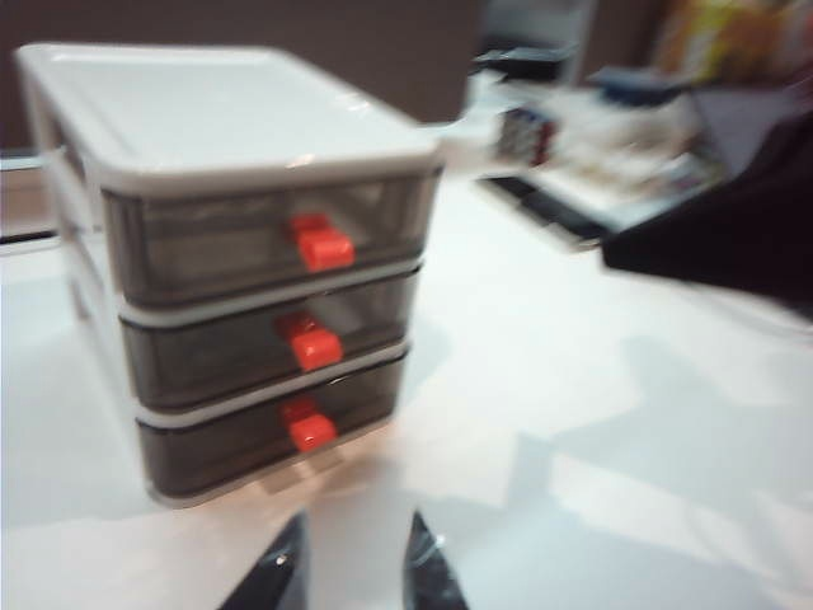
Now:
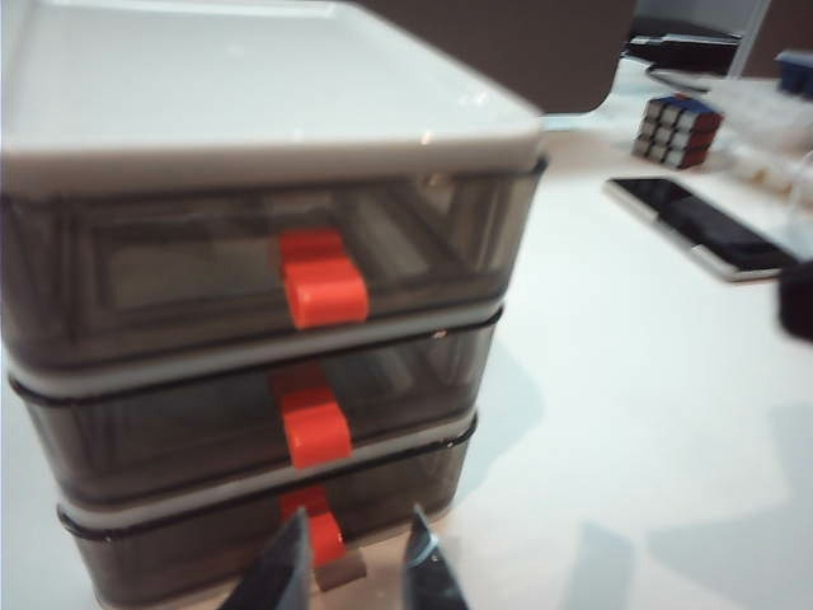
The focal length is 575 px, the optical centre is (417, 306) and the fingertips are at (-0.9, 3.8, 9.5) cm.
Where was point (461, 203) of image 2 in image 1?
[388, 197]
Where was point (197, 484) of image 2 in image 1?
[235, 392]
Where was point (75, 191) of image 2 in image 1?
[179, 194]
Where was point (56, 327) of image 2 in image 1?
[155, 279]
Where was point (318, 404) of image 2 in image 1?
[316, 329]
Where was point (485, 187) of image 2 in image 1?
[404, 185]
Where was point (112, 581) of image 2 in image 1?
[169, 473]
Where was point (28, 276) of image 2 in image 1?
[144, 247]
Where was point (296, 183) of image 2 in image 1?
[300, 186]
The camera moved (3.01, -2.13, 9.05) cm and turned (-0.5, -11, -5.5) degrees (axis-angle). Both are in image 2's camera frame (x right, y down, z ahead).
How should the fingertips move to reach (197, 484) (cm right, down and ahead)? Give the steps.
In image 1: (235, 392)
Lens distortion: small
With the camera's turn undone = (235, 392) rotated by (0.5, 11, 5.5) degrees = (344, 372)
Parallax in x = 344 - 197 = 147 px
Pixels from centre = 344 - 417 = -73 px
Depth = (focal length * move right - pixels from centre * move ahead) / parallax = (575 * 3.01 - (-73) * 9.05) / 147 = (1730.75 - (-660.65)) / 147 = 2391.4 / 147 = 16.3 cm
Right of the camera = (x - centre x) * depth / focal length = (197 - 417) * 16.3 / 575 = -6.2 cm
Down from the camera = (y - centre y) * depth / focal length = (484 - 306) * 16.3 / 575 = 5.0 cm
From the fingertips = (right, down, depth) - fingertips = (-6.2, 5.0, 16.3) - (-0.9, 3.8, 9.5) = (-5.3, 1.2, 6.8) cm
Is that point where the fingertips would close? no
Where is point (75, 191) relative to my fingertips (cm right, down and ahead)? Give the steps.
In image 1: (179, 194)
Lens distortion: small
With the camera's turn undone = (179, 194) rotated by (0.5, 11, 5.5) degrees = (311, 179)
Parallax in x = 311 - 75 = 236 px
Pixels from centre = 311 - 417 = -106 px
Depth = (focal length * move right - pixels from centre * move ahead) / parallax = (575 * 3.01 - (-106) * 9.05) / 236 = (1730.75 - (-959.3)) / 236 = 2690.05 / 236 = 11.4 cm
Right of the camera = (x - centre x) * depth / focal length = (75 - 417) * 11.4 / 575 = -6.8 cm
Down from the camera = (y - centre y) * depth / focal length = (191 - 306) * 11.4 / 575 = -2.3 cm
From the fingertips = (right, down, depth) - fingertips = (-6.8, -2.3, 11.4) - (-0.9, 3.8, 9.5) = (-5.9, -6.1, 1.9) cm
Is that point where the fingertips would close? no
